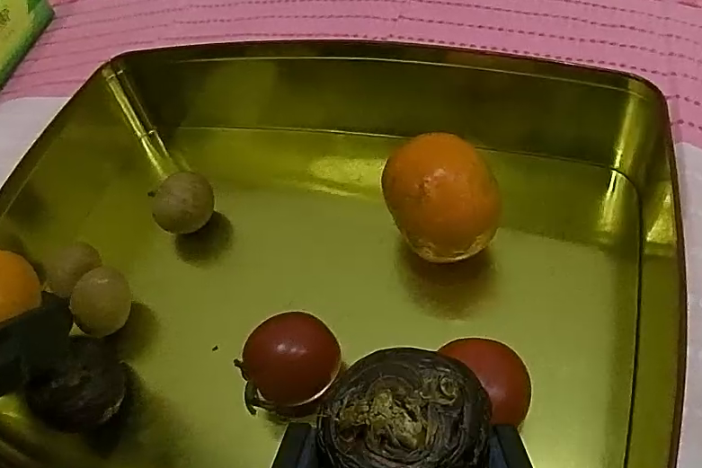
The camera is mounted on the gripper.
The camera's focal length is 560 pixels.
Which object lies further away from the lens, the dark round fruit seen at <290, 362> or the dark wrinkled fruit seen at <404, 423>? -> the dark round fruit
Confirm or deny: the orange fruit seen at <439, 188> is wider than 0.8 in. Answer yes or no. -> yes
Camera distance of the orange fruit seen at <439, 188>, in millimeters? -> approx. 164 mm
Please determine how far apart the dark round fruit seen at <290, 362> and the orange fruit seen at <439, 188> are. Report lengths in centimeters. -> approx. 7 cm
